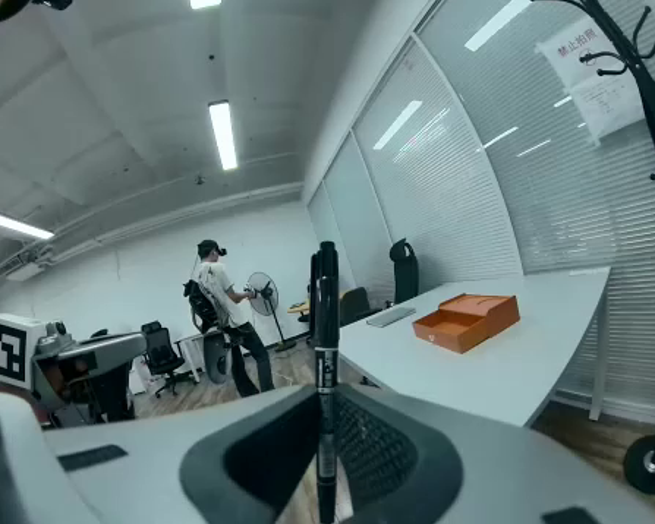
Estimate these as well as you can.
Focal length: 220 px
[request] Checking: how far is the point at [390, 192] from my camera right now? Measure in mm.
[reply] 1865 mm.
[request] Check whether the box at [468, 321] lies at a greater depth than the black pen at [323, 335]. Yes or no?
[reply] yes
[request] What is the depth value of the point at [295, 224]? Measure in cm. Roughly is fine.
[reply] It's 415 cm away.
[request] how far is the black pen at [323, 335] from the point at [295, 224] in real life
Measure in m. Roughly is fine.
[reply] 4.16 m or so.
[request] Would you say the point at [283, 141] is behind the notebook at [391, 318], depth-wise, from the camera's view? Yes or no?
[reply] yes
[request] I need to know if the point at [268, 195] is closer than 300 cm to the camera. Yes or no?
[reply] no
